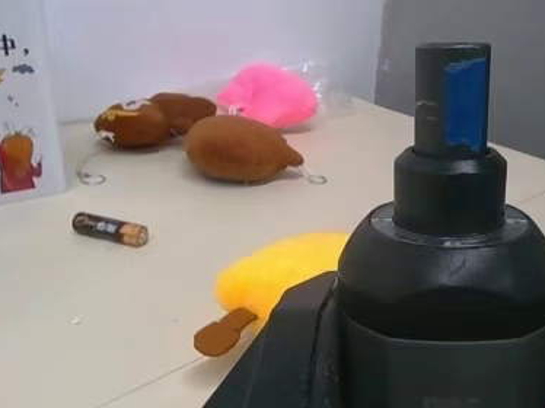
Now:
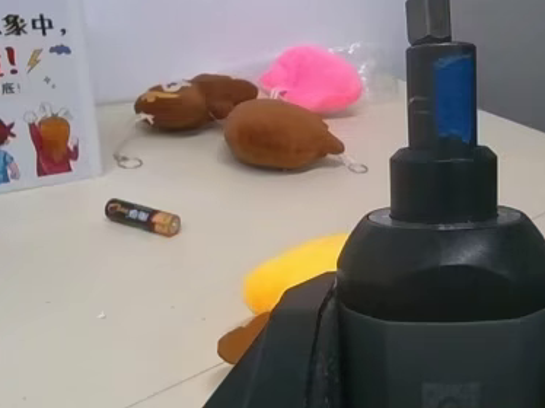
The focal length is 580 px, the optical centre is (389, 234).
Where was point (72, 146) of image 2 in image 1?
[35, 163]
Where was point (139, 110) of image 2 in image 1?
[99, 128]
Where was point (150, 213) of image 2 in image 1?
[118, 225]
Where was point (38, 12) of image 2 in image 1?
[1, 33]
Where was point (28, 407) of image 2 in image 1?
[12, 406]
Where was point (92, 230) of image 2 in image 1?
[60, 243]
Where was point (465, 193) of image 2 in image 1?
moved
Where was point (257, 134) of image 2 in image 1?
[219, 148]
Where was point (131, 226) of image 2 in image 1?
[99, 238]
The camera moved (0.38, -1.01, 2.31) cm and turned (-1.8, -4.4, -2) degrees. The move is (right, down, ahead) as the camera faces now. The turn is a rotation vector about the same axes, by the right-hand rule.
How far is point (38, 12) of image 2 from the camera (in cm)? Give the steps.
In image 1: (1, 33)
Lens distortion: too large to triangulate
Depth by eye ≈ 36.4 cm
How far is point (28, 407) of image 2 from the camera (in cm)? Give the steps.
In image 1: (12, 406)
Lens distortion: too large to triangulate
Depth by eye ≈ 23.1 cm
